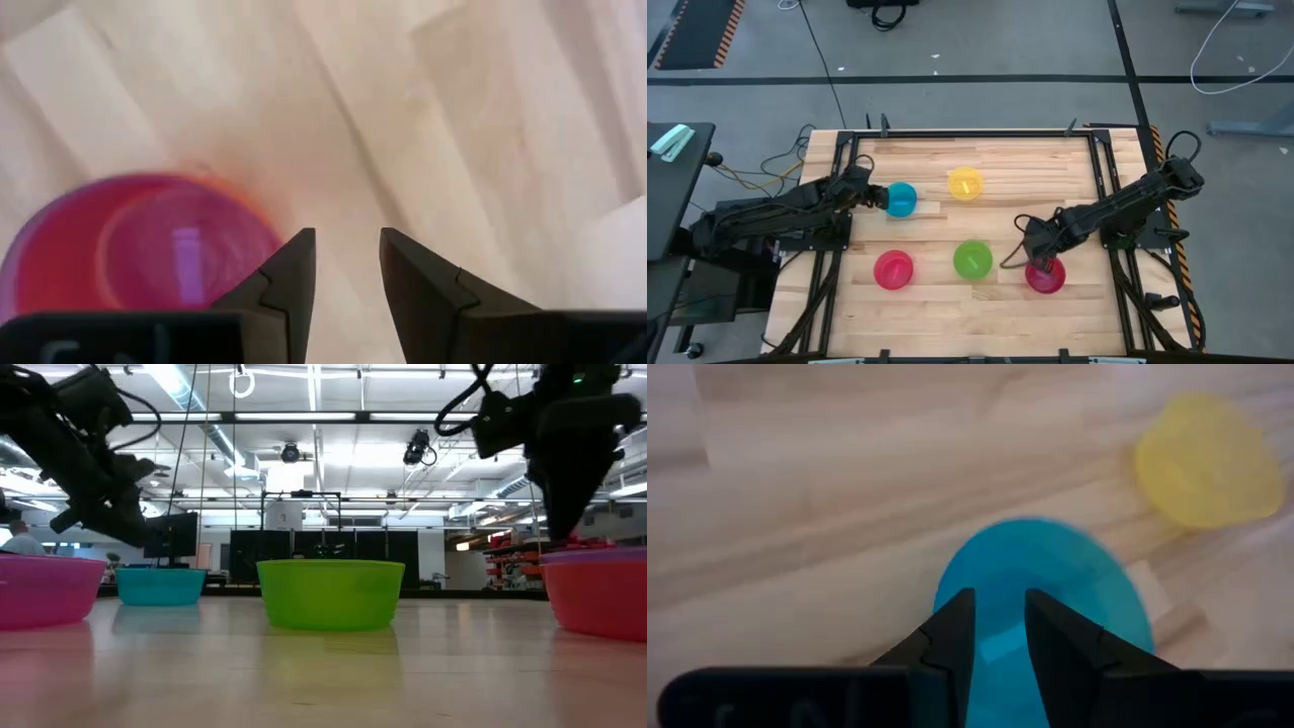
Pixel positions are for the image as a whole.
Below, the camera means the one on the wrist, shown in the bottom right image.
Jaw opening for the yellow bowl @ <1208, 460>, in mm? A rough figure will do.
=> 116
